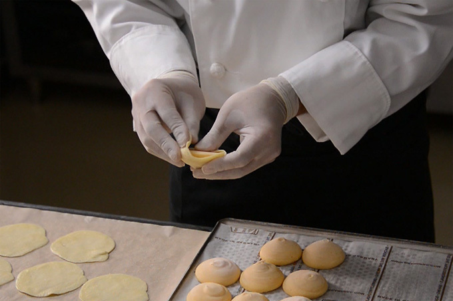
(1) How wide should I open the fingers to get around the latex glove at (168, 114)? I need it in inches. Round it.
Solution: roughly 4 inches
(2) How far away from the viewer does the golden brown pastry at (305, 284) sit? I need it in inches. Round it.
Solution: roughly 57 inches
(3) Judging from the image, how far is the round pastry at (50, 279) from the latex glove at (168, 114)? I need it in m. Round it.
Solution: roughly 0.31 metres
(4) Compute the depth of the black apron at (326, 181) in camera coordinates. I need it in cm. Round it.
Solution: roughly 168 centimetres
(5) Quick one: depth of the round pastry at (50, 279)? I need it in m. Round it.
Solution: roughly 1.50 metres
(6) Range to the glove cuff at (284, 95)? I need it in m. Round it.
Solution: roughly 1.51 metres
